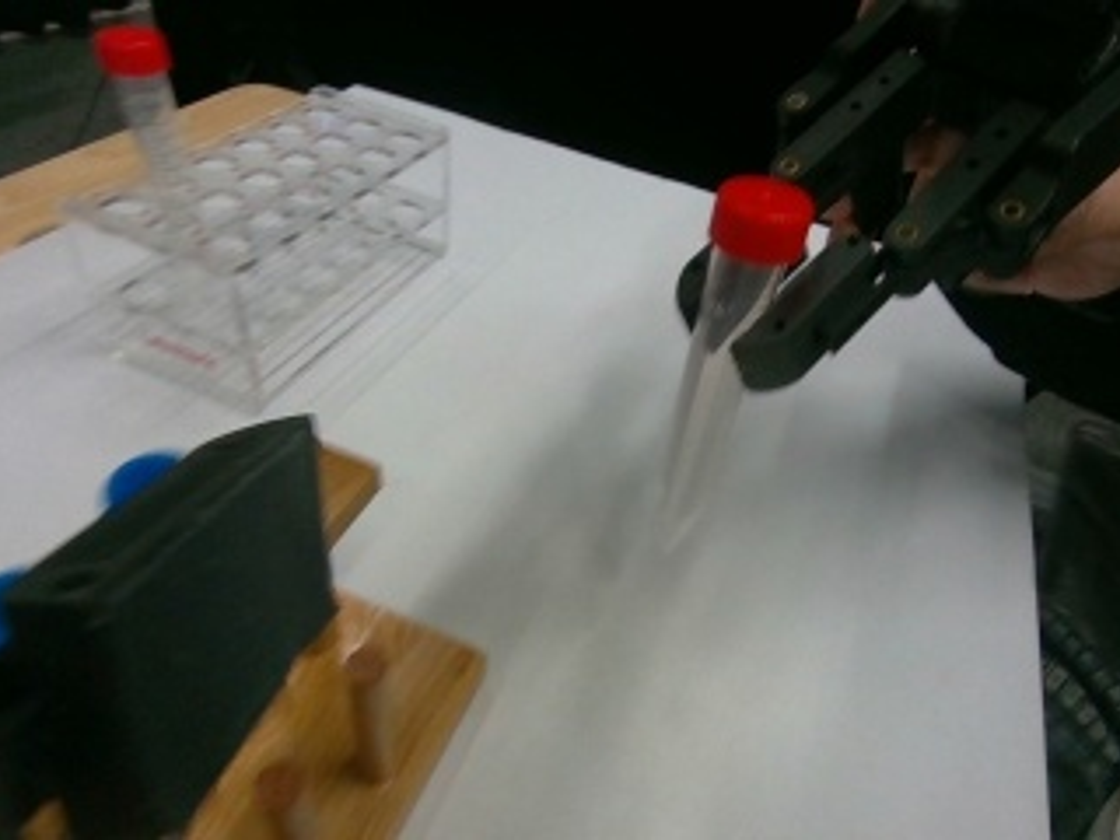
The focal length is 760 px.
The depth at the red cap near column 764, row 208 is 15.7 cm.
The breadth of the red cap near column 764, row 208 is about 2.0 cm.
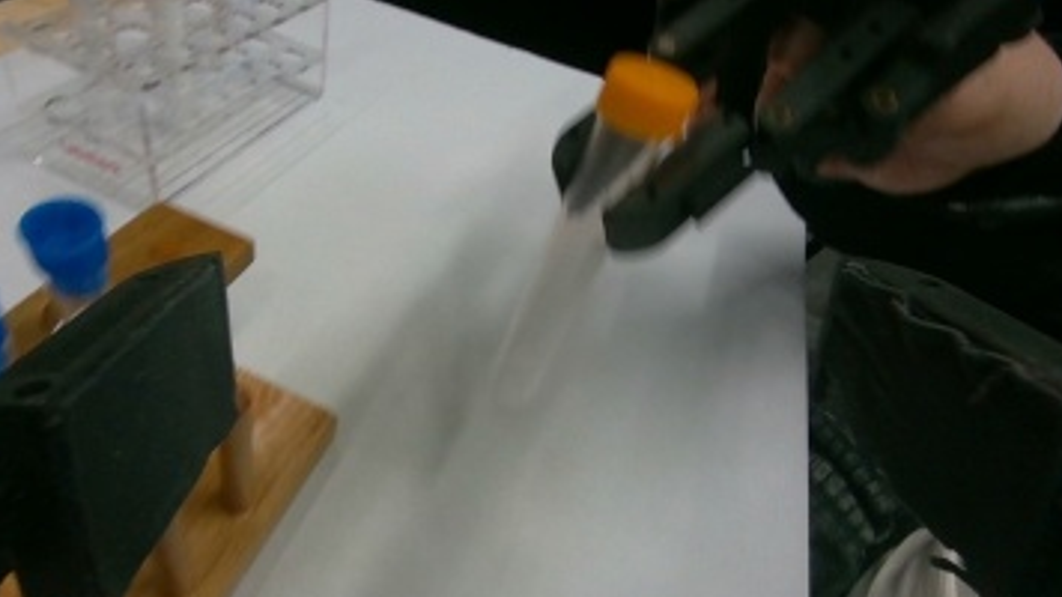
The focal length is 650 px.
The depth at the blue cap near column 61, row 225 is 13.9 cm.
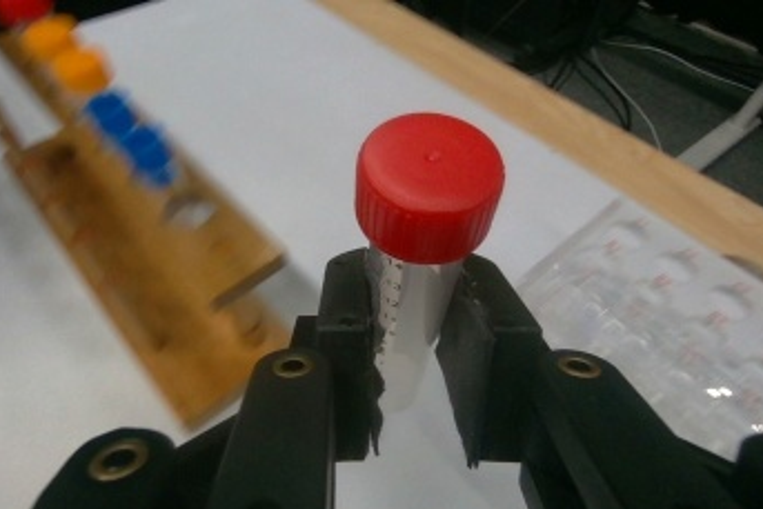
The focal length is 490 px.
The depth at the red screw cap near column 430, row 165 is 6.1 cm.
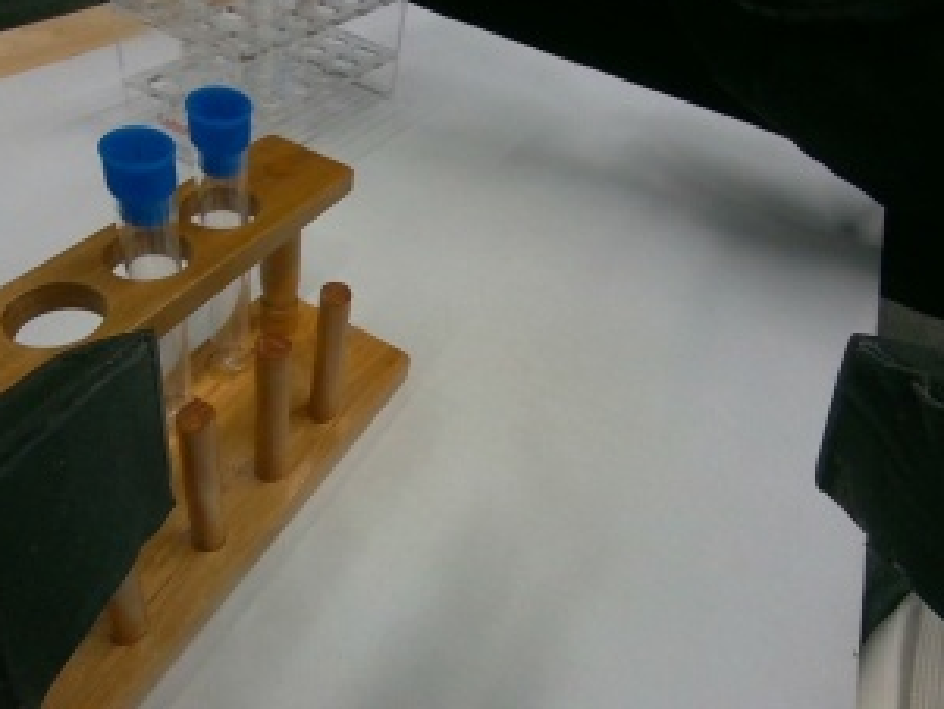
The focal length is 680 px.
The depth at the blue cap near column 221, row 108 is 17.3 cm.
